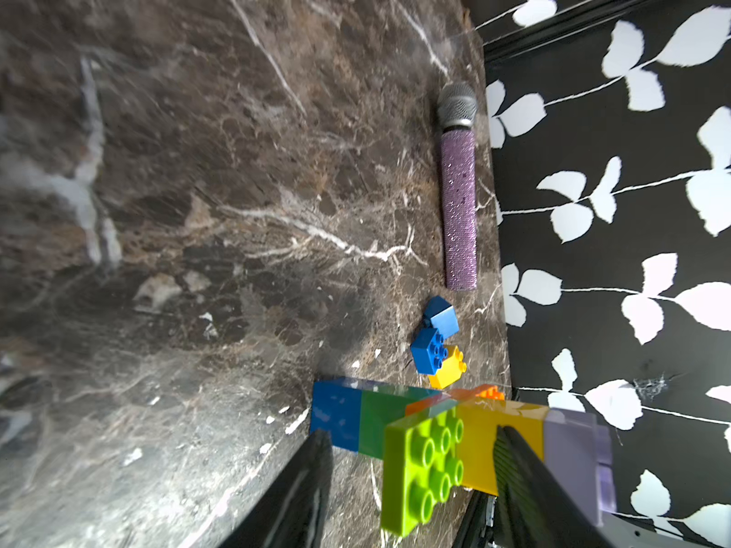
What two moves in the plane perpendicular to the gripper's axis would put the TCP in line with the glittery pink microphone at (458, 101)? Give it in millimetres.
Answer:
The gripper should go 59 millimetres to the right and 86 millimetres up.
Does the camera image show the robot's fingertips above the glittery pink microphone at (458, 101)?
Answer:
No.
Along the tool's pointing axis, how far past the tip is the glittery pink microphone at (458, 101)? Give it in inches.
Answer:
13.7 inches.
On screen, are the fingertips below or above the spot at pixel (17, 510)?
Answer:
In the shot, the fingertips are above the spot at pixel (17, 510).
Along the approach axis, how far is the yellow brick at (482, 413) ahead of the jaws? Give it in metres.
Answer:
Estimated 0.024 metres.
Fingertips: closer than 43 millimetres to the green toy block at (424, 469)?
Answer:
Yes.
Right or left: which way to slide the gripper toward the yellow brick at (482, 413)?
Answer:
Easy: right.
